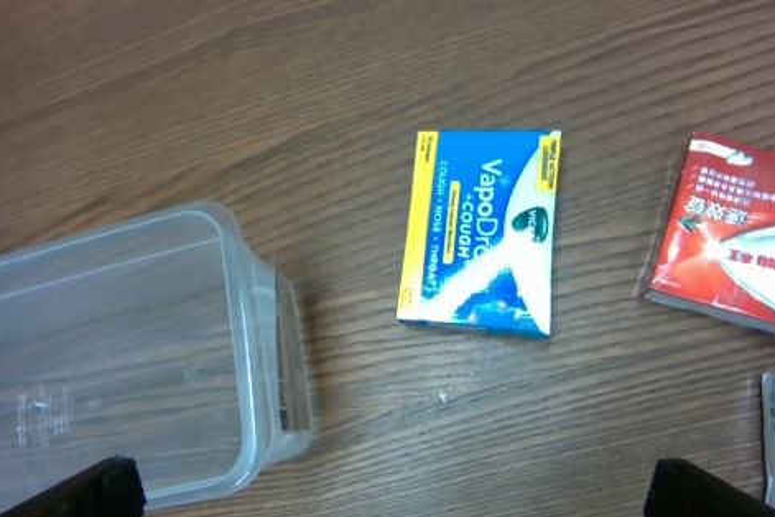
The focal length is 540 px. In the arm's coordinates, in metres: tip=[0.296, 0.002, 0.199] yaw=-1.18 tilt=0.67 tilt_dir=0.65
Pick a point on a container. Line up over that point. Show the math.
Container: at (119, 336)
Going straight down, the gripper lands at: (463, 436)
Error right in the picture ~ -0.229 m
Error up in the picture ~ 0.060 m
Picture right, in the arm's axes = (cos(yaw), sin(yaw)) = (cos(-1.18), sin(-1.18)) = (0.381, -0.925)
Picture up, in the arm's axes = (-sin(yaw), cos(yaw)) = (0.925, 0.381)
Move = error right * picture right + error up * picture up = -0.229 * (0.381, -0.925) + 0.060 * (0.925, 0.381) = (-0.032, 0.235) m
Goal = tip + move = (0.296, 0.002) + (-0.032, 0.235) = (0.264, 0.237) m
Distance to move = sqrt((-0.032)**2 + 0.235**2) = 0.237 m
Already lined up (within 0.02 m)? 0.237 >= 0.02, so no
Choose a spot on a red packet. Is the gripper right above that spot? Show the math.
Red packet: at (747, 229)
Going straight down, the gripper lands at: (463, 436)
Error right in the picture ~ 0.142 m
Error up in the picture ~ 0.100 m
Picture right, in the arm's axes = (cos(yaw), sin(yaw)) = (cos(-1.18), sin(-1.18)) = (0.381, -0.925)
Picture up, in the arm's axes = (-sin(yaw), cos(yaw)) = (0.925, 0.381)
Move = error right * picture right + error up * picture up = 0.142 * (0.381, -0.925) + 0.100 * (0.925, 0.381) = (0.147, -0.093) m
Goal = tip + move = (0.296, 0.002) + (0.147, -0.093) = (0.443, -0.091) m
Distance to move = sqrt(0.147**2 + (-0.093)**2) = 0.174 m
Lined up (within 0.02 m)? 0.174 >= 0.02, so no
